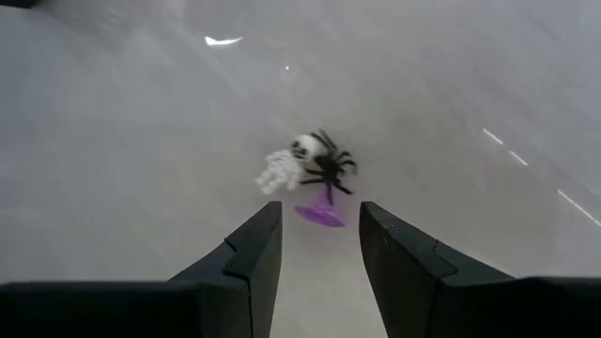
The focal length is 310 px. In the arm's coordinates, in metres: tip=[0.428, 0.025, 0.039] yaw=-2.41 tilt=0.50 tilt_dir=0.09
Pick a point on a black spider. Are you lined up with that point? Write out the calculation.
Black spider: at (331, 162)
Where the gripper would land: (353, 203)
Error right in the picture ≈ -0.010 m
Error up in the picture ≈ 0.019 m
Picture right, in the arm's axes = (cos(yaw), sin(yaw)) = (cos(-2.41), sin(-2.41)) = (-0.744, -0.668)
Picture up, in the arm's axes = (-sin(yaw), cos(yaw)) = (0.668, -0.744)
Move = error right * picture right + error up * picture up = -0.010 * (-0.744, -0.668) + 0.019 * (0.668, -0.744) = (0.020, -0.007) m
Goal = tip + move = (0.428, 0.025) + (0.020, -0.007) = (0.448, 0.018) m
Distance to move = sqrt(0.020^2 + (-0.007)^2) = 0.021 m
Lined up (within 0.02 m)? 0.021 >= 0.02, so no
